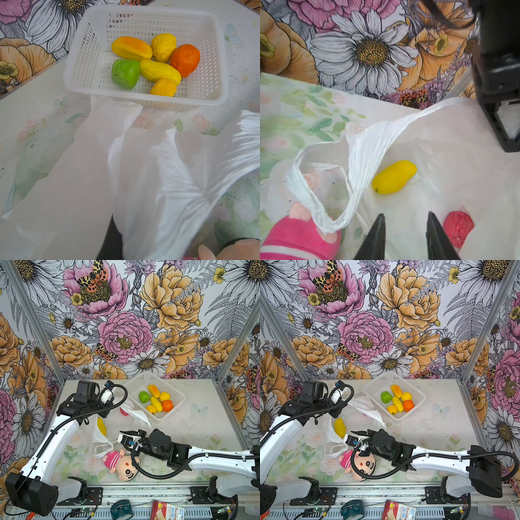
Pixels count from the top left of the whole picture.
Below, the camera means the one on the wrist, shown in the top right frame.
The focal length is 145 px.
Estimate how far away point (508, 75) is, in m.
0.090
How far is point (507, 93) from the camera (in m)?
0.101
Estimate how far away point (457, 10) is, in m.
0.472
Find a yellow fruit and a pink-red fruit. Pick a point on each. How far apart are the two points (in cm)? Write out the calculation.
Yellow fruit: at (394, 177), depth ≈ 33.3 cm
Pink-red fruit: at (457, 227), depth ≈ 33.4 cm
Gap in the image plane ≈ 18.0 cm
Depth gap = 33.4 - 33.3 = 0.1 cm
Straight-line distance = sqrt(gap in the image plane^2 + depth gap^2) = sqrt(18.0^2 + 0.1^2) = 18.0 cm
